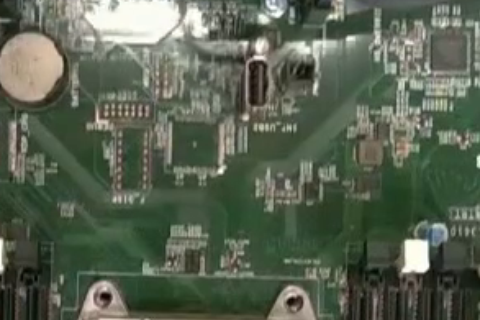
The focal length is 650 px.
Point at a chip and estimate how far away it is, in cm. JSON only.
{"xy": [448, 53], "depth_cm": 18.9}
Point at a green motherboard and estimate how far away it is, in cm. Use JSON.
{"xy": [203, 143], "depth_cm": 19.2}
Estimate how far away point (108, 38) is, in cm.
19.2
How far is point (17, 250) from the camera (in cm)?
17.8
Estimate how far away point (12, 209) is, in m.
0.193
